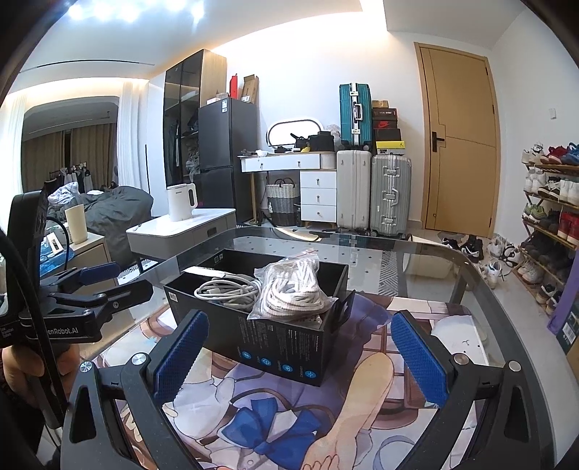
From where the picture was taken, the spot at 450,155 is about 175.2 cm away.
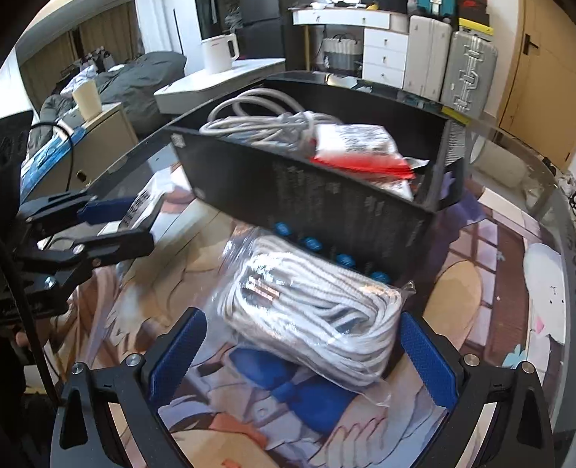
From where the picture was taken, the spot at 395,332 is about 9.9 cm away.
